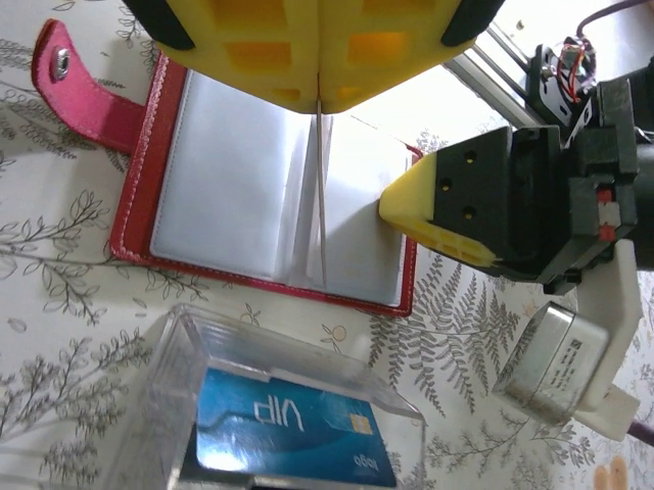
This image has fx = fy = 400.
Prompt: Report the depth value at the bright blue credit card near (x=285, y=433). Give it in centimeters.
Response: 14.1 centimeters

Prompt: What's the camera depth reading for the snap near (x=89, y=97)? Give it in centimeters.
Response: 14.4 centimeters

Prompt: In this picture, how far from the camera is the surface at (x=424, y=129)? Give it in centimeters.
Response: 26.6 centimeters

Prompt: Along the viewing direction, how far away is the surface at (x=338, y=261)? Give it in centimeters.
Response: 20.1 centimeters

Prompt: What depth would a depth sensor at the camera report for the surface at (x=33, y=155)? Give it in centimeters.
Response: 13.7 centimeters

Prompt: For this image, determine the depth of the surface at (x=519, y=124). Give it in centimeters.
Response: 34.8 centimeters

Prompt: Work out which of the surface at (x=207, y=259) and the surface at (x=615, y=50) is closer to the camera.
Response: the surface at (x=207, y=259)

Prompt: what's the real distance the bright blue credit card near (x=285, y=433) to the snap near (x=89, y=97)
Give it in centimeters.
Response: 14.0 centimeters

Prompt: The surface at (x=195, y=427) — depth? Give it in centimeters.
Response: 12.0 centimeters

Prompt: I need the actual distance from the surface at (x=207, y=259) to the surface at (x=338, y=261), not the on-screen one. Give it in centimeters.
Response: 6.6 centimeters

